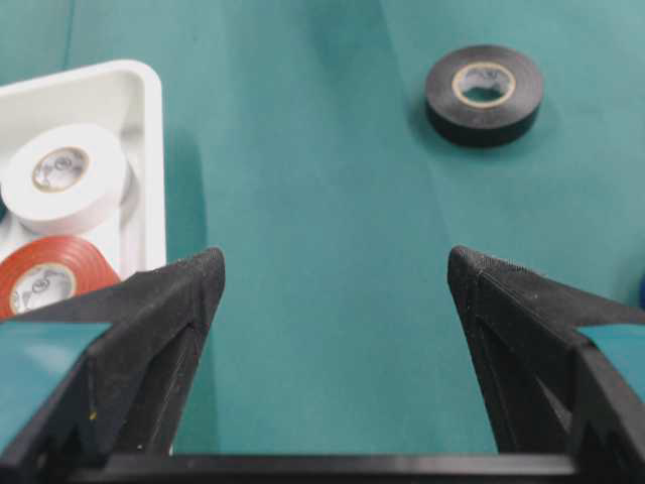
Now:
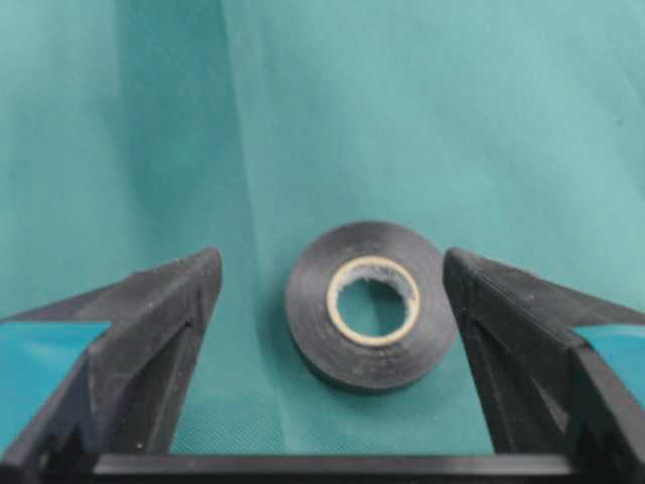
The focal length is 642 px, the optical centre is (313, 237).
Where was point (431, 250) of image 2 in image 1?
[521, 56]
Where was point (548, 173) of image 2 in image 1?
[604, 21]
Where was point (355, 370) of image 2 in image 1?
[473, 120]
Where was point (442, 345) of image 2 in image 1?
[532, 104]
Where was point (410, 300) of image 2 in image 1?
[508, 84]
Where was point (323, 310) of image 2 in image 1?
[449, 91]
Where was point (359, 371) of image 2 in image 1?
[476, 121]
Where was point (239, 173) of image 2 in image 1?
[387, 34]
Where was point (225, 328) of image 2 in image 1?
[384, 118]
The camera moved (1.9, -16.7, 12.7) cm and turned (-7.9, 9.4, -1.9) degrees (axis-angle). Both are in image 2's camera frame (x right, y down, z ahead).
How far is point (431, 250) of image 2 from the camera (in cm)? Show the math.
Same point in image 1: (521, 56)
Lens distortion: small
With the camera's turn undone = (521, 56) rotated by (7.9, -9.4, 1.9) degrees = (424, -29)
Parallax in y = -29 - 250 = -279 px
Pixels from centre = -29 - 237 = -266 px
Depth = (focal length * move down - pixels from centre * move ahead) / parallax = (642 * (-16.7) - (-266) * 12.7) / (-279) = (-10721.4 - (-3378.2)) / (-279) = -7343.2 / (-279) = 26.3 cm
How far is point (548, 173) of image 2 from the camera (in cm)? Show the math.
Same point in image 1: (604, 21)
Lens distortion: small
With the camera's turn undone = (604, 21) rotated by (7.9, -9.4, 1.9) degrees = (505, -58)
Parallax in y = -58 - 173 = -231 px
Pixels from centre = -58 - 237 = -295 px
Depth = (focal length * move down - pixels from centre * move ahead) / parallax = (642 * (-16.7) - (-295) * 12.7) / (-231) = (-10721.4 - (-3746.5)) / (-231) = -6974.9 / (-231) = 30.2 cm
